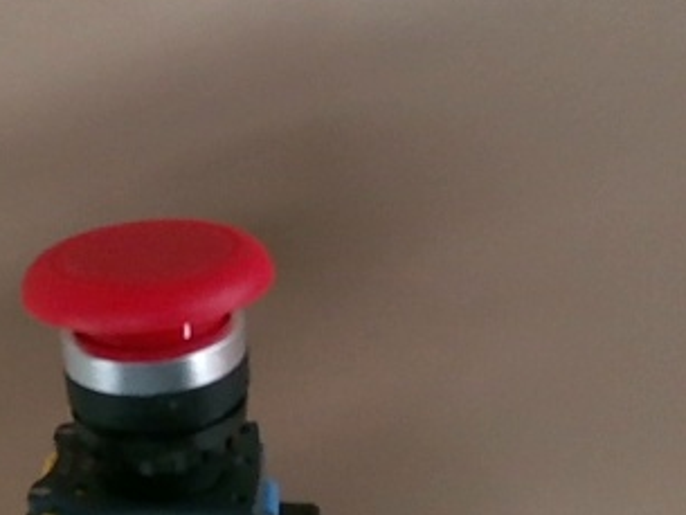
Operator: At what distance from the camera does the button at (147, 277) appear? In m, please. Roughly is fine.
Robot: around 0.13m
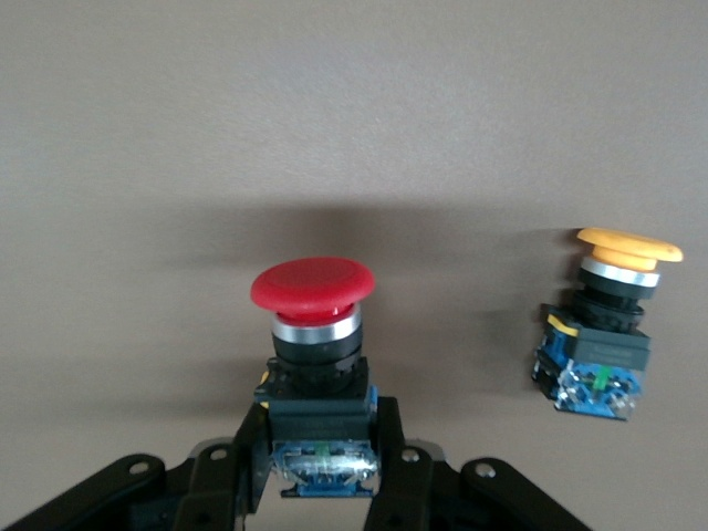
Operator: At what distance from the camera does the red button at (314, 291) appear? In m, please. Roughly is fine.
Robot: around 0.13m
